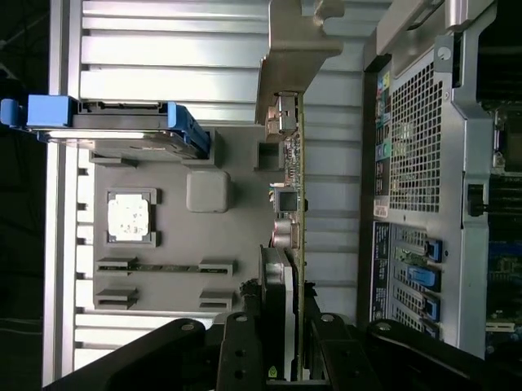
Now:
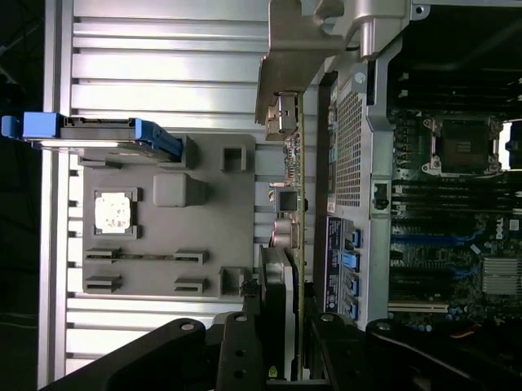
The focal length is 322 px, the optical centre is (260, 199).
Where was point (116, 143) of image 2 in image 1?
[141, 134]
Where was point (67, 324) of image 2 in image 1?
[75, 344]
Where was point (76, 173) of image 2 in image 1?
[85, 172]
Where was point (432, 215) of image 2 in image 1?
[494, 220]
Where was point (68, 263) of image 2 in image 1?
[77, 274]
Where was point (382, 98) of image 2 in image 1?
[471, 79]
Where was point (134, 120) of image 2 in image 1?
[165, 105]
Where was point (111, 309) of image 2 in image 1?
[125, 326]
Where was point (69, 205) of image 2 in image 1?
[78, 208]
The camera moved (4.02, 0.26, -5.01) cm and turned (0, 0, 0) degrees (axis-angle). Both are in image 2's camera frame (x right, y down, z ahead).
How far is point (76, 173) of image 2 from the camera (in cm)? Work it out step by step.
Same point in image 1: (85, 172)
Lens distortion: small
Corrected for the turn = (85, 172) rotated by (0, 0, 0) degrees = (85, 172)
Parallax in x = 85 − 76 = 9 px, too small to triangulate
Estimated depth ≈ 42.1 cm
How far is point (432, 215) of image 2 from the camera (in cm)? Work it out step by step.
Same point in image 1: (494, 220)
Lens distortion: small
Corrected for the turn = (494, 220) rotated by (0, 0, 0) degrees = (494, 220)
Parallax in x = 494 − 432 = 62 px
Pixels from centre = 494 − 260 = 234 px
Depth = (focal length × move right − pixels from centre × move ahead) / parallax = (322 × 4.02 − 234 × (-5.01)) / 62 = (1294.44 − (-1172.34)) / 62 = 2466.78 / 62 = 39.8 cm
